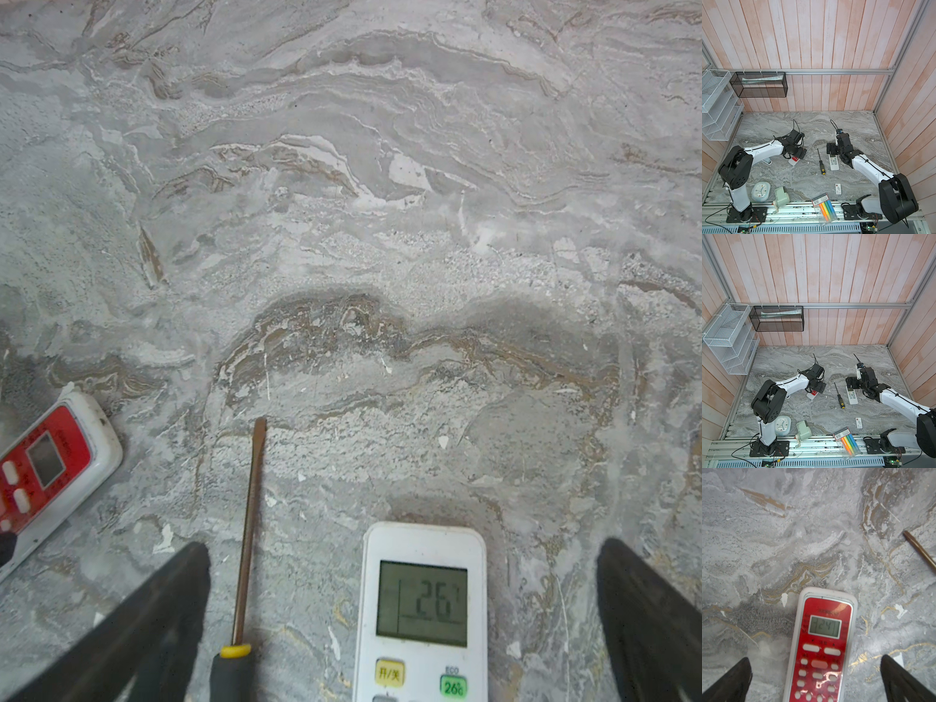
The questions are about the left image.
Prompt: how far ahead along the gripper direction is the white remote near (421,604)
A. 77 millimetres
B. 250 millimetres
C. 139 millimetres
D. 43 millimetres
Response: D. 43 millimetres

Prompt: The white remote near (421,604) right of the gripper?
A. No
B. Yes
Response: B. Yes

